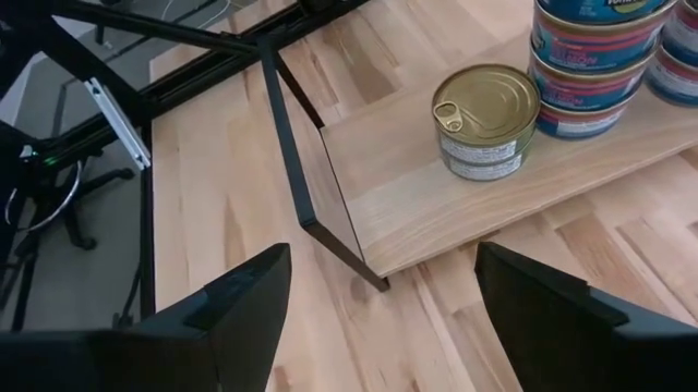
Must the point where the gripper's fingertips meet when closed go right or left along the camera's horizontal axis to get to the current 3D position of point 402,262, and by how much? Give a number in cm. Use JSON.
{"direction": "right", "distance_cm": 3.2}

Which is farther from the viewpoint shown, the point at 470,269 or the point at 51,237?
the point at 51,237

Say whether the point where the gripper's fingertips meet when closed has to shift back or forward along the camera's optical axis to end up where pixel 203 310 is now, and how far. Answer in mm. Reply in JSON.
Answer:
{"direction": "back", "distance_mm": 45}

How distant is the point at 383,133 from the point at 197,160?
0.310m

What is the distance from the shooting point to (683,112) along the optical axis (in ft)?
0.993

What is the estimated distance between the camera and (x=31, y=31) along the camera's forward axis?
1.516 ft

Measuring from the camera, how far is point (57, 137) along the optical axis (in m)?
0.660

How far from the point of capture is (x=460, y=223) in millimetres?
319

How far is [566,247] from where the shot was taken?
0.324 meters

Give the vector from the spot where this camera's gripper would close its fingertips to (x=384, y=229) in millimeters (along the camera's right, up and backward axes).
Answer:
(17, -11, -230)

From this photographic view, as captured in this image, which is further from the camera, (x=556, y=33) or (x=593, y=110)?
(x=593, y=110)

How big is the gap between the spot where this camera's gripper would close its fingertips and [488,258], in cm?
2.9

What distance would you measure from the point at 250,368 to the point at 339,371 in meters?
0.291

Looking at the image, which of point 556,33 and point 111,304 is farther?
point 111,304

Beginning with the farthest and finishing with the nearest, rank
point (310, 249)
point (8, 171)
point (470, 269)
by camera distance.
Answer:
1. point (8, 171)
2. point (310, 249)
3. point (470, 269)

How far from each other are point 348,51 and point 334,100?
0.325ft

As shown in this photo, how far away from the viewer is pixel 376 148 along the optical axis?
1.269 ft

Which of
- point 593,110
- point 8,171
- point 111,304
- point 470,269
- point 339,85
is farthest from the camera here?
point 111,304

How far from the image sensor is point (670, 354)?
1.88 inches

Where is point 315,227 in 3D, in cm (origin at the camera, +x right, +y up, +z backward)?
(-2.4, -1.7, -21.2)

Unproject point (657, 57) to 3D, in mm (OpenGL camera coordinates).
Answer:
(255, 120, -297)

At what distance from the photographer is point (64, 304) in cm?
162.8

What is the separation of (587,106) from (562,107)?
1.8cm

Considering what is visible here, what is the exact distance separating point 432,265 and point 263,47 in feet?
0.844

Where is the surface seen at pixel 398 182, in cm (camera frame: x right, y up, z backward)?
(4.3, 1.6, -35.8)

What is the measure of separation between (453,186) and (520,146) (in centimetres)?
7.2

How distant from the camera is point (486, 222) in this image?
31.2 centimetres
